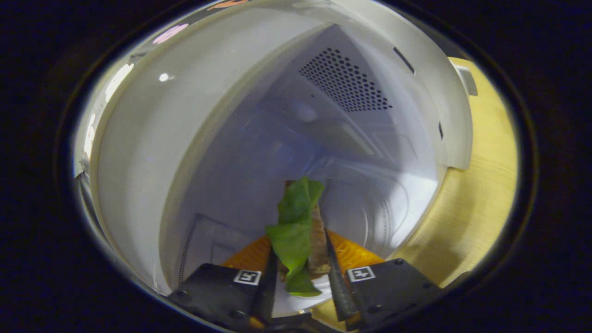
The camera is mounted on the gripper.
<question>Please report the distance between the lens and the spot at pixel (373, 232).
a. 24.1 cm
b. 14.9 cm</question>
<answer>b</answer>
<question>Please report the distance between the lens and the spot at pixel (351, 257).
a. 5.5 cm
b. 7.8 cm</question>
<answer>b</answer>
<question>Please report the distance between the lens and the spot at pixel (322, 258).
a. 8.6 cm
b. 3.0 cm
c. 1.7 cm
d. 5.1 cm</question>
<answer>a</answer>
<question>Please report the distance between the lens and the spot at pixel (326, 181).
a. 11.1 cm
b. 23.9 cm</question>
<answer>b</answer>
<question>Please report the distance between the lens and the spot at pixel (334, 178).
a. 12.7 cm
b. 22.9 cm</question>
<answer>b</answer>
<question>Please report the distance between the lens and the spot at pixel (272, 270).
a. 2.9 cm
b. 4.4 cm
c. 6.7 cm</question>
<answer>c</answer>
